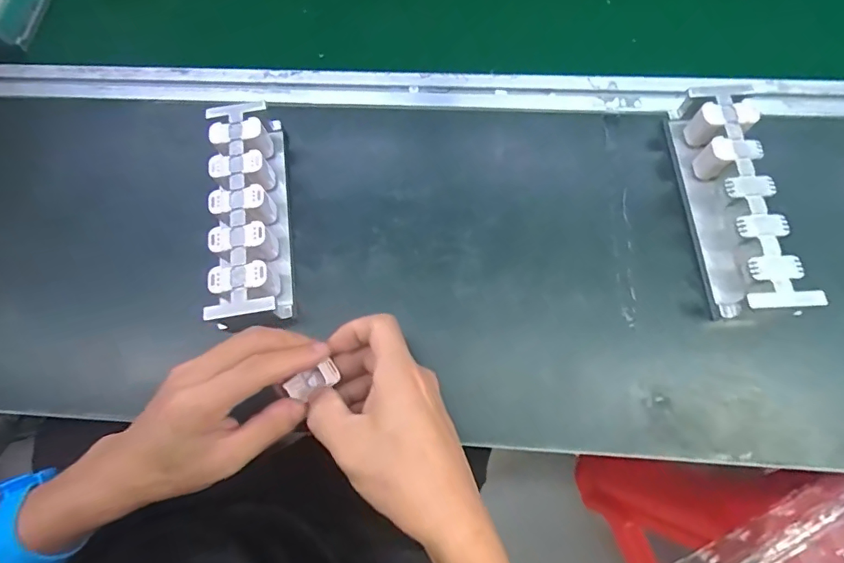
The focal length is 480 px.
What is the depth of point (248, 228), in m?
0.377
